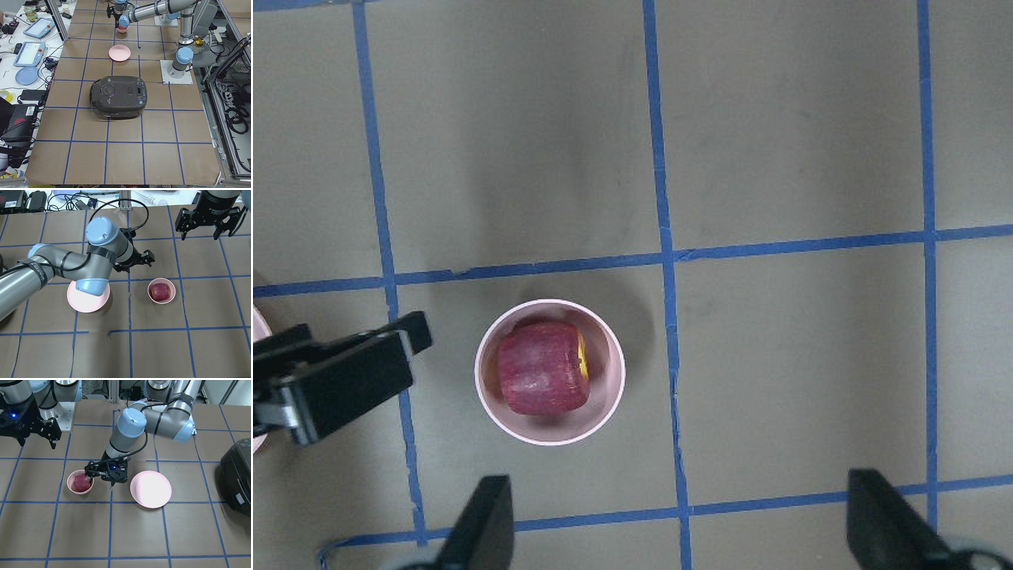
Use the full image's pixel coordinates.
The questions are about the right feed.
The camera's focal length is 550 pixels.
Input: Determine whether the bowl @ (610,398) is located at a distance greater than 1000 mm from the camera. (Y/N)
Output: N
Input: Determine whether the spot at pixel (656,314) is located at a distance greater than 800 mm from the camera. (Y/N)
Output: N
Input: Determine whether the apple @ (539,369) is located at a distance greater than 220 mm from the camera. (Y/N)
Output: Y
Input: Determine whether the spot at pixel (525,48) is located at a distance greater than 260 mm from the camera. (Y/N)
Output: Y
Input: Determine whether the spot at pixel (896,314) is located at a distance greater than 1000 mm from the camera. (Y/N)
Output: N
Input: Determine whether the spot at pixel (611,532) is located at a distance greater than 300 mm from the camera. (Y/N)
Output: Y
